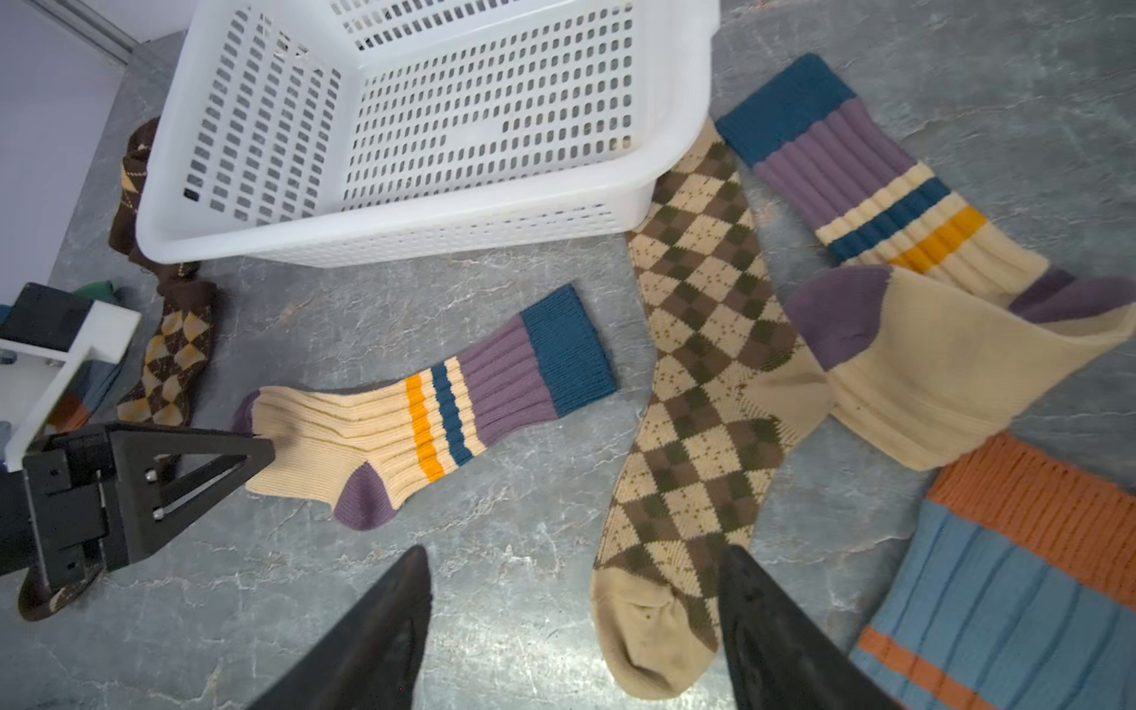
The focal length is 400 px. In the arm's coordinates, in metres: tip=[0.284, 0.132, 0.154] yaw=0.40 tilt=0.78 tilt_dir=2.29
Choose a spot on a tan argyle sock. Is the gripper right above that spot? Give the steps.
Tan argyle sock: pixel (739, 390)
Spot straight below the gripper: (646, 511)
Gap right in the image ≈ 0.054 m
Gap up in the image ≈ 0.061 m
Image right, in the arm's axes = (cos(yaw), sin(yaw)) = (cos(0.40), sin(0.40)) = (0.921, 0.389)
Image up, in the arm's axes = (-sin(yaw), cos(yaw)) = (-0.389, 0.921)
Move = gap right × image right + gap up × image up = 0.054 × (0.921, 0.389) + 0.061 × (-0.389, 0.921) = (0.026, 0.077) m
New position = tip + move = (0.284, 0.132) + (0.026, 0.077) = (0.310, 0.209) m
Length of the move = √(0.026² + 0.077²) = 0.081 m
Lined up (within 0.02 m)? 0.081 ≥ 0.02, so no
